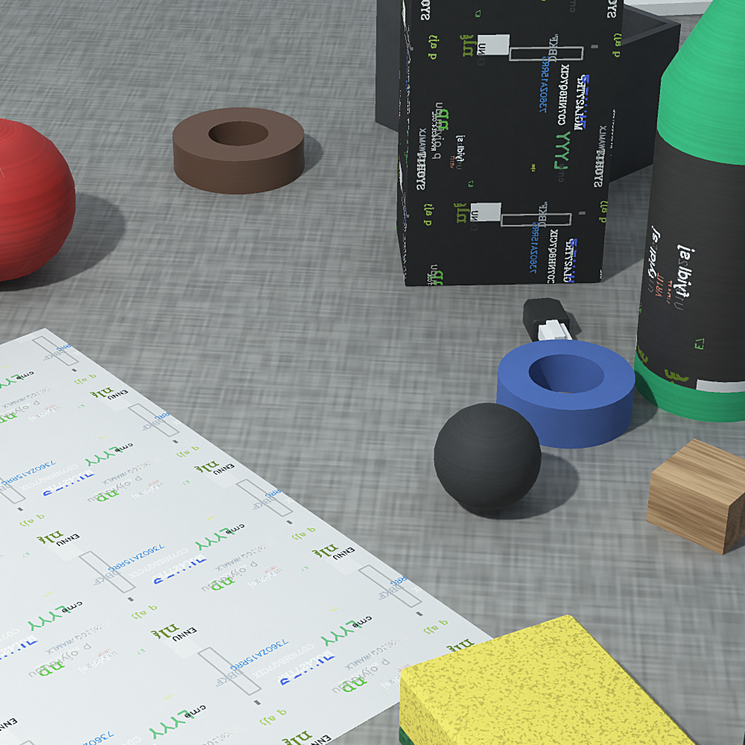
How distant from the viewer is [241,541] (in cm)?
73.9

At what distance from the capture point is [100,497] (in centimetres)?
76.4

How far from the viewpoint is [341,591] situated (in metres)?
0.713

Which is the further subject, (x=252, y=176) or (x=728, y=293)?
(x=252, y=176)

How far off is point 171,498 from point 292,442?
0.063 meters

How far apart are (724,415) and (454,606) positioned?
17.5cm

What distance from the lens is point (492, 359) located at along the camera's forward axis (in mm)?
859

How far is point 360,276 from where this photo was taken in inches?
36.41

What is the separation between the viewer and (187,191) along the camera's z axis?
1003 millimetres

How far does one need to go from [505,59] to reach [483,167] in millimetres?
53

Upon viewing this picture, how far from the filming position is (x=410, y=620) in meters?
0.699

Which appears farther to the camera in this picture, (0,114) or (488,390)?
(0,114)

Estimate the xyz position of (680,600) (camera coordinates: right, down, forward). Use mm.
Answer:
(114, 84, 711)

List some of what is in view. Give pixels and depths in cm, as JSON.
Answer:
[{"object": "plug", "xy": [545, 319], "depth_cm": 86.7}, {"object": "block", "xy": [700, 496], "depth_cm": 73.1}]

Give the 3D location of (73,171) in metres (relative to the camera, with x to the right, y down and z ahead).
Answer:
(-0.159, -0.107, 1.022)

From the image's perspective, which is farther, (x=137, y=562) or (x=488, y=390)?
(x=488, y=390)

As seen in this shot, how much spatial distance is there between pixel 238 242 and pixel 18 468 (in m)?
0.217

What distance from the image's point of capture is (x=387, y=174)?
102.3cm
